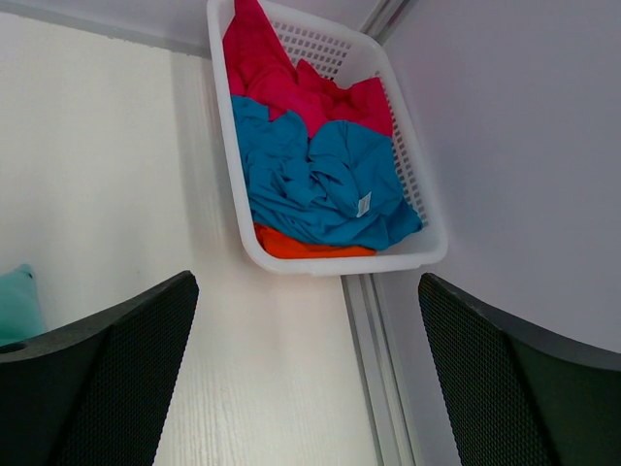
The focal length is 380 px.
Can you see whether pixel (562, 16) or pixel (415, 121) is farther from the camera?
pixel (415, 121)
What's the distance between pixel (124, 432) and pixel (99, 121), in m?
0.418
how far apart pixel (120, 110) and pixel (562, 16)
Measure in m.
0.470
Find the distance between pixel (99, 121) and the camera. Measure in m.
0.421
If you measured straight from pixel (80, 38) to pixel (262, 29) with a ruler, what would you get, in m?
0.219
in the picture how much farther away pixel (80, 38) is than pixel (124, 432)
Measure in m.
0.359
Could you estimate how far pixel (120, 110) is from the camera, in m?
0.437
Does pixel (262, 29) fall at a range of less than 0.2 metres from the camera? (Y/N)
N
